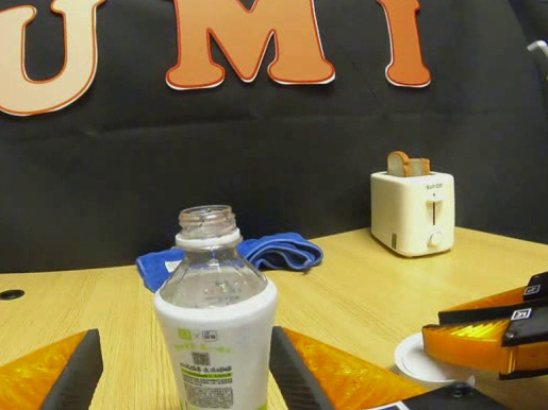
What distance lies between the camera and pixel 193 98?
0.592m

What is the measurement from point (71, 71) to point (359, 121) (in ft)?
1.967

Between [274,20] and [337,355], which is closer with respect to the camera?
[337,355]

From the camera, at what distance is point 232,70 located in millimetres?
606

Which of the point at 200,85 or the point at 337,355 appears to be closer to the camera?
the point at 337,355

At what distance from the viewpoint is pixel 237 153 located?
0.663 m

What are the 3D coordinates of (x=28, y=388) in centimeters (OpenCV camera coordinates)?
(-7.4, 7.3, 7.5)

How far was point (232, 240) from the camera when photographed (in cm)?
15.5

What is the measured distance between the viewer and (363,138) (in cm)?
72.7

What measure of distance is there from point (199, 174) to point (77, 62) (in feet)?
1.138

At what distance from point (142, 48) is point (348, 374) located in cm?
63.8

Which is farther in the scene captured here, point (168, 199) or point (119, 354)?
point (168, 199)

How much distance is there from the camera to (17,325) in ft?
1.127

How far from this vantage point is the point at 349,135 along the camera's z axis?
2.359 feet

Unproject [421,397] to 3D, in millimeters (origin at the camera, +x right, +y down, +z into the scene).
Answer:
(51, 66, 82)

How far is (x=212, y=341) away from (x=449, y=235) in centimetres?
57.5

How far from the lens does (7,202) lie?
508 mm

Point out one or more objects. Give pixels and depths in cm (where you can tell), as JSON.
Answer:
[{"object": "uncapped clear water bottle", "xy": [216, 342]}, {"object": "white teacup", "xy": [411, 361]}, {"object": "toaster", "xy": [413, 212], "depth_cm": 58.5}]
